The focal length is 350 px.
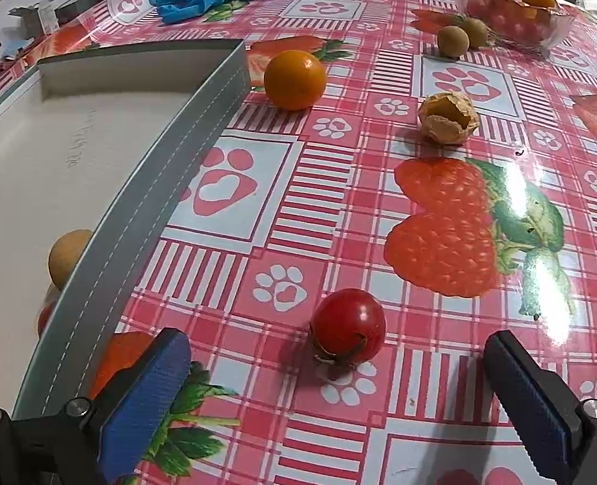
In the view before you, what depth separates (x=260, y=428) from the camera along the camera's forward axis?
0.331 ft

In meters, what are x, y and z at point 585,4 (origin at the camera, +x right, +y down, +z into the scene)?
(1.295, -1.112, 0.943)

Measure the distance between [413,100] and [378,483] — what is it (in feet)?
0.636

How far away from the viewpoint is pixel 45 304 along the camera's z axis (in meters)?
0.126

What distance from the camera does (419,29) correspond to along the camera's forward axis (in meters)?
0.257

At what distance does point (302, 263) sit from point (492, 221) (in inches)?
3.31

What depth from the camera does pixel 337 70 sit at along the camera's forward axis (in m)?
0.215

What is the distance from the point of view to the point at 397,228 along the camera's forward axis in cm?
13.9

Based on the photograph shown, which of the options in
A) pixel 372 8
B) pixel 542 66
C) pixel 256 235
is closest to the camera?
pixel 256 235

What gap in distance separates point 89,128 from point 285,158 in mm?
139

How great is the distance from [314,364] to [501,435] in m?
0.068

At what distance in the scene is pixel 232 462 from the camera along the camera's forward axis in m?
0.095

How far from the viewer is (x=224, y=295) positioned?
0.423 feet

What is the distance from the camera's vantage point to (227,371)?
112mm

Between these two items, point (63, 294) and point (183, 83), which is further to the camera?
point (183, 83)

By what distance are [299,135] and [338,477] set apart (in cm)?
15.3

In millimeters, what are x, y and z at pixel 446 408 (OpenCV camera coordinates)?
(46, 54, 98)

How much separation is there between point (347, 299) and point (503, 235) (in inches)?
3.17

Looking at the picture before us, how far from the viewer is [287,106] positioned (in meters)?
0.179

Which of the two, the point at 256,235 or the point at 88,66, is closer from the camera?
the point at 256,235

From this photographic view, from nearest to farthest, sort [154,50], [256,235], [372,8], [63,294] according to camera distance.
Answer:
[63,294] → [256,235] → [154,50] → [372,8]

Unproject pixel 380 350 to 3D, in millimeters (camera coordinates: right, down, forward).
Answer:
(27, 36, 112)

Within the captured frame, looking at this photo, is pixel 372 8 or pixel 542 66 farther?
pixel 372 8
